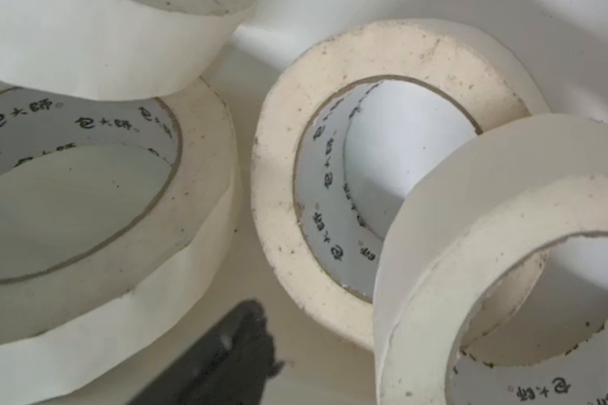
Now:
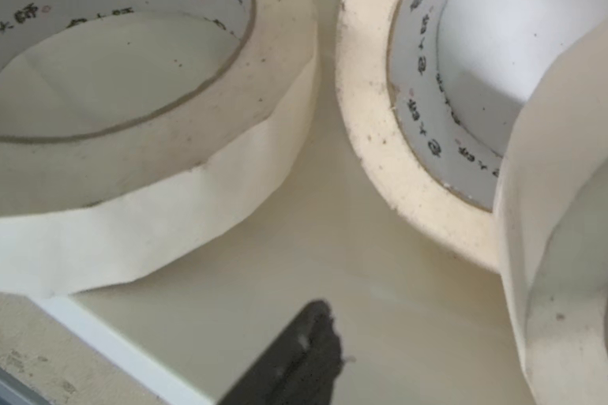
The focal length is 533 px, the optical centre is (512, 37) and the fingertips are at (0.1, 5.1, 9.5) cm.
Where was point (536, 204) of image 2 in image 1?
[386, 308]
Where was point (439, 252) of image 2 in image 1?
[340, 342]
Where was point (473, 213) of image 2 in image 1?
[367, 308]
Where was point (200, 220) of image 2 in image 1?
[130, 336]
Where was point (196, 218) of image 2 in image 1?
[126, 335]
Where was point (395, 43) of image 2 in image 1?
[301, 168]
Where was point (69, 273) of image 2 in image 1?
[14, 392]
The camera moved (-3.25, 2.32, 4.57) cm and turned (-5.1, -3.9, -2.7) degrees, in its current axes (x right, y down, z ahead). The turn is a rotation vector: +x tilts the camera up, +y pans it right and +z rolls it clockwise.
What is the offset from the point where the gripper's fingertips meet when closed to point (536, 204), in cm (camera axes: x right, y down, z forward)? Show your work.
In image 1: (386, 308)
Lens distortion: small
Without the rotation = (386, 308) rotated by (5.1, 3.9, 2.7) degrees = (417, 242)
Parallax in x = 417 − 536 = -119 px
Pixels from centre = 417 − 512 = -95 px
Depth = (focal length × move right − pixels from centre × move ahead) ÷ parallax = (533 × (-3.25) − (-95) × 4.57) ÷ (-119) = (-1732.25 − (-434.15)) ÷ (-119) = -1298.1 ÷ (-119) = 10.9 cm
Right of the camera ≈ 0.5 cm
Down from the camera ≈ 3.2 cm
From the fingertips = (right, down, depth) − fingertips = (0.5, 3.2, 10.9) − (0.1, 5.1, 9.5) = (0.4, -1.9, 1.4) cm
Would the fingertips close on that exact spot? no
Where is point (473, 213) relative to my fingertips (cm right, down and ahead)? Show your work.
In image 1: (367, 308)
Lens distortion: small
Without the rotation = (367, 308) rotated by (5.1, 3.9, 2.7) degrees = (399, 241)
Parallax in x = 399 − 473 = -74 px
Pixels from centre = 399 − 512 = -113 px
Depth = (focal length × move right − pixels from centre × move ahead) ÷ parallax = (533 × (-3.25) − (-113) × 4.57) ÷ (-74) = (-1732.25 − (-516.41)) ÷ (-74) = -1215.84 ÷ (-74) = 16.4 cm
Right of the camera ≈ -1.2 cm
Down from the camera ≈ 5.1 cm
From the fingertips = (right, down, depth) − fingertips = (-1.2, 5.1, 16.4) − (0.1, 5.1, 9.5) = (-1.3, 0.0, 6.9) cm
Would the fingertips close on that exact spot? no
